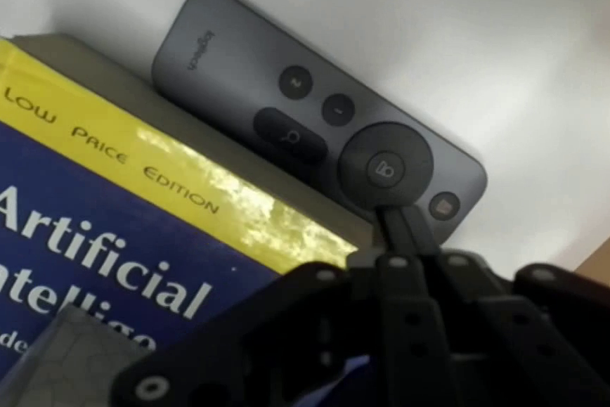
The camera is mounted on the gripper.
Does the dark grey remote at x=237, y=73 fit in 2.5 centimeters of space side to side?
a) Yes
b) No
b
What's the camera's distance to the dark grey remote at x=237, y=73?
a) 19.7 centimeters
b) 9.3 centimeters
a
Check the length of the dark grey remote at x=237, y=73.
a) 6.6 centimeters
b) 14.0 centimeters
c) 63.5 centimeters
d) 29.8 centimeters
b
